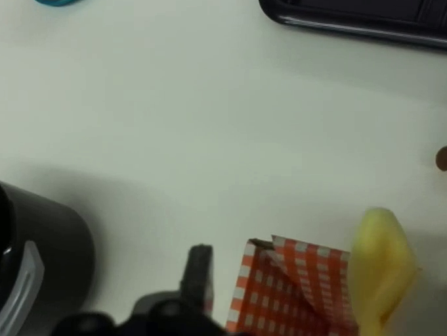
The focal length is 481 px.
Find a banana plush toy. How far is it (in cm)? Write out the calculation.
Pixel: (380, 260)
Edge pixels: (347, 284), (405, 294)
Apparent span = √((405 − 347)² + (294 − 284)²) = 59 px
Physical span ≈ 2.3 cm
Depth = focal length × physical span / apparent span = 481 × 2.3 / 59 = 18.8 cm
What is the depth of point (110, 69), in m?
0.428
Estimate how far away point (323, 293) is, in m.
0.254
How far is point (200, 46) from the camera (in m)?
0.404
